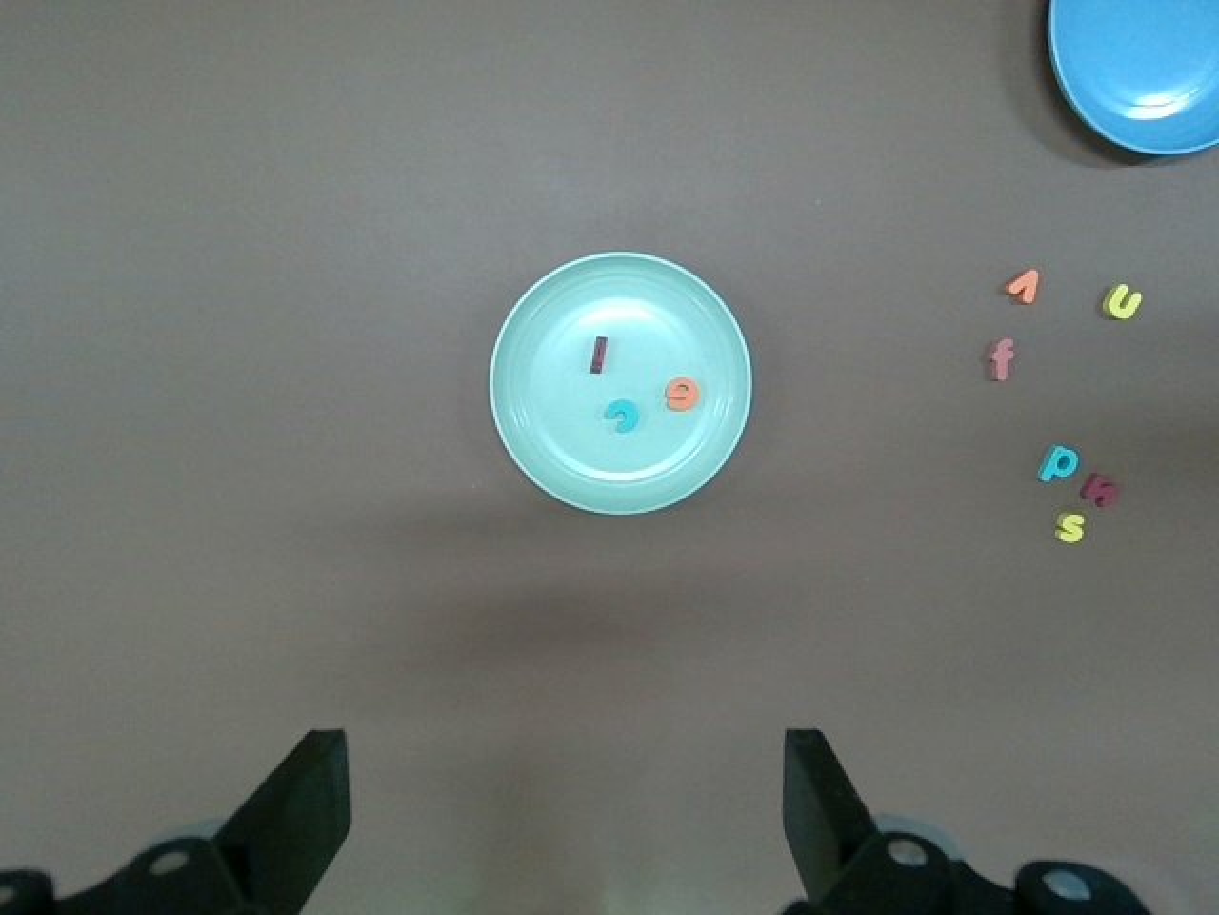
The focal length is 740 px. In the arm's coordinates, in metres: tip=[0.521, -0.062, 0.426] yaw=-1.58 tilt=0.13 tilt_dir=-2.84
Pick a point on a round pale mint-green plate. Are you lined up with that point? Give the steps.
Round pale mint-green plate: at (667, 325)
Spot straight below the gripper: (580, 433)
Offset right in the picture ≈ 0.069 m
Offset up in the picture ≈ 0.083 m
Picture right, in the arm's axes = (cos(yaw), sin(yaw)) = (cos(-1.58), sin(-1.58)) = (-0.009, -1.000)
Picture up, in the arm's axes = (-sin(yaw), cos(yaw)) = (1.000, -0.009)
Move = offset right * picture right + offset up * picture up = 0.069 * (-0.009, -1.000) + 0.083 * (1.000, -0.009) = (0.082, -0.070) m
New position = tip + move = (0.521, -0.062) + (0.082, -0.070) = (0.603, -0.132) m
Length of the move = sqrt(0.082^2 + (-0.070)^2) = 0.108 m
Lined up (within 0.02 m)? 0.108 >= 0.02, so no
